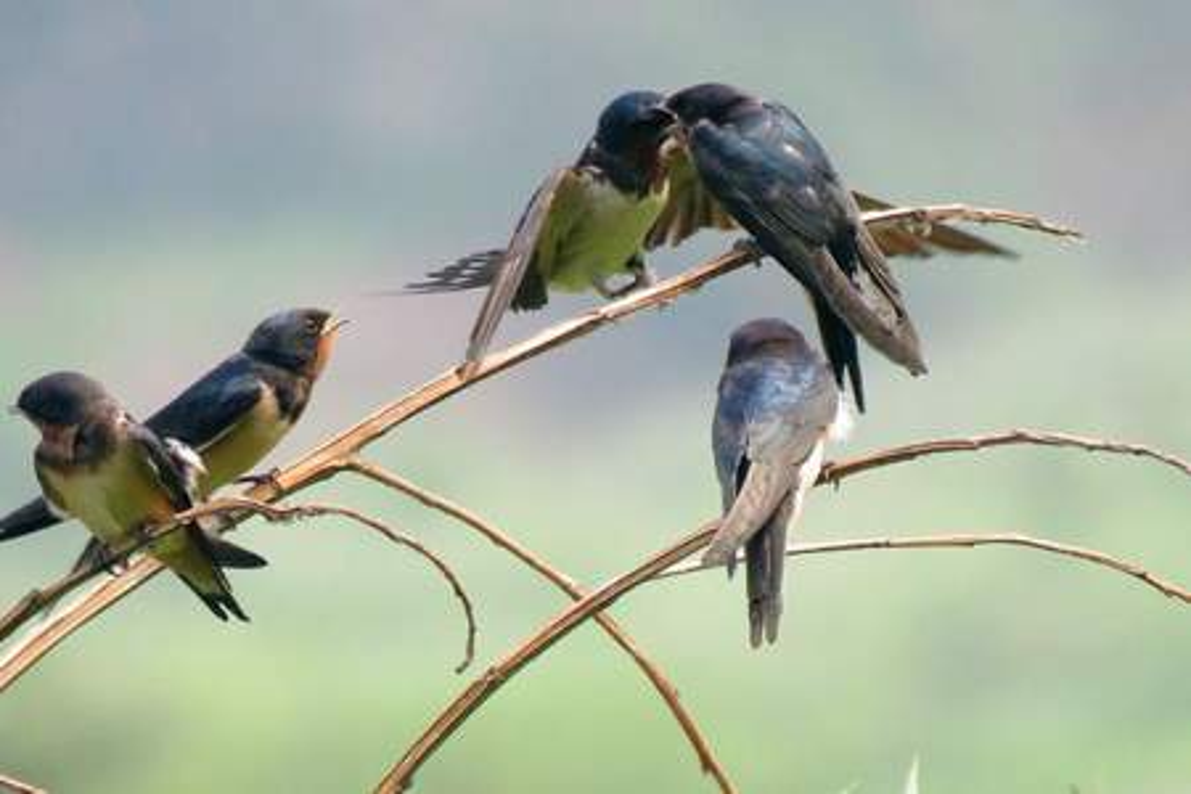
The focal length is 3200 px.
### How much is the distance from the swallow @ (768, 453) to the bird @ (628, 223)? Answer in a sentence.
I'd say 45 cm.

